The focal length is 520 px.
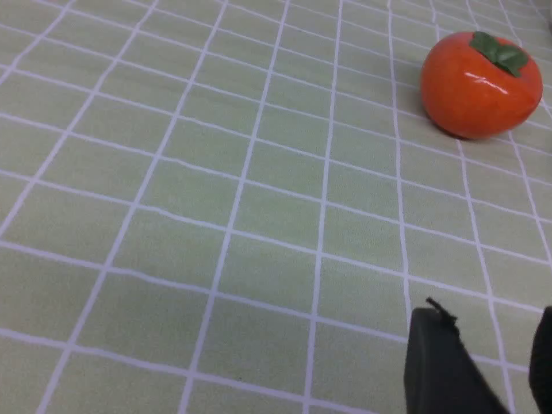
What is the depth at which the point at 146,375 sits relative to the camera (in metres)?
0.205

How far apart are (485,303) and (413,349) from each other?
0.186 m

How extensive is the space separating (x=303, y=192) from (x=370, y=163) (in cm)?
6.1

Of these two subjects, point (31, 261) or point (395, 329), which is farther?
point (395, 329)

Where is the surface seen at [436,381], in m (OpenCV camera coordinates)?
(0.027, 0.030, 0.087)

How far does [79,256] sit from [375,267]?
147 mm

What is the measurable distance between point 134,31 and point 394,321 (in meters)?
0.270

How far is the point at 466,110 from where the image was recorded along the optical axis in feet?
1.164

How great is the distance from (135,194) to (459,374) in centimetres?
21.2

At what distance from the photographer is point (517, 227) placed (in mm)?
331

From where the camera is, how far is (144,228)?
256mm

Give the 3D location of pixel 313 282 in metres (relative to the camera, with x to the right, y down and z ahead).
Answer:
(0.019, 0.038, 0.258)

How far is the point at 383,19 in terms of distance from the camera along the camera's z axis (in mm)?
499

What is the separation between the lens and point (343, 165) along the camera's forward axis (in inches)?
12.98

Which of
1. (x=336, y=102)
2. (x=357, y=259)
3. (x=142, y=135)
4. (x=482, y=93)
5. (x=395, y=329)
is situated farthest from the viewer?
(x=336, y=102)

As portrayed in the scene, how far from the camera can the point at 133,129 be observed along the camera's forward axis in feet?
0.997

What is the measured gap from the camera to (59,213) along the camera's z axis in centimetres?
24.9

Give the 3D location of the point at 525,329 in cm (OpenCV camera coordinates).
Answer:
(13.2, 6.5, 27.2)

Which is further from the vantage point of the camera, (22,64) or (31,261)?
(22,64)

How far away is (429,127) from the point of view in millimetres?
386

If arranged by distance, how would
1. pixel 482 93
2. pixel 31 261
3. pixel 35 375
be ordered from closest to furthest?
pixel 35 375, pixel 31 261, pixel 482 93

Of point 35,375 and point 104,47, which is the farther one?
point 104,47

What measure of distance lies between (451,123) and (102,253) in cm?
25.6
